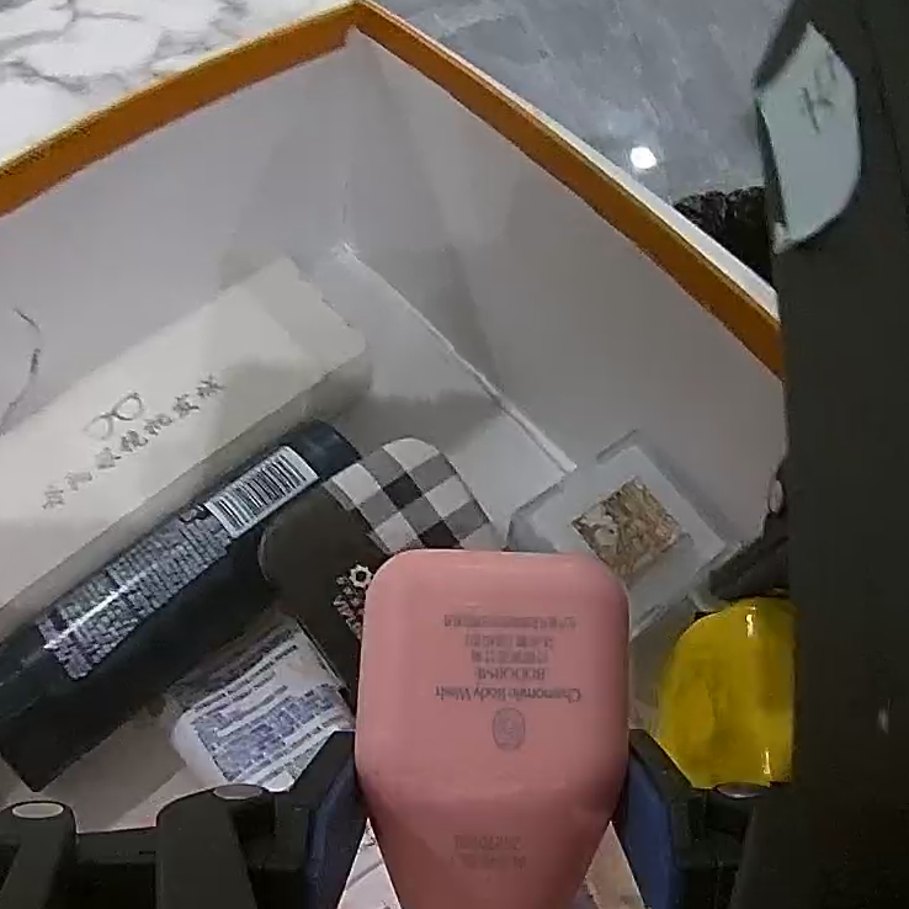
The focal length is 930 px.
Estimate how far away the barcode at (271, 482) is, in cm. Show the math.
True size ≈ 2.8 cm
Opposite edges: (219, 521), (304, 459)
Size in the image = √((304 − 219)² + (521 − 459)²) = 105 px
Depth = focal length × true size / size in the image = 930 × 2.8 / 105 = 24.8 cm
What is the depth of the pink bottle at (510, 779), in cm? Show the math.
True size ≈ 3.6 cm
Opposite edges: (359, 775), (621, 783)
Size in the image = √((621 − 359)² + (783 − 775)²) = 262 px
Depth = focal length × true size / size in the image = 930 × 3.6 / 262 = 12.8 cm
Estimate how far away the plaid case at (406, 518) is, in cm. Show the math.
True size ≈ 2.7 cm
Opposite edges: (376, 539), (461, 480)
Size in the image = √((461 − 376)² + (539 − 480)²) = 103 px
Depth = focal length × true size / size in the image = 930 × 2.7 / 103 = 24.4 cm
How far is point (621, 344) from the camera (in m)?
0.23
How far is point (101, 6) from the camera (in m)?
0.37
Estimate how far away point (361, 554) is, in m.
0.22
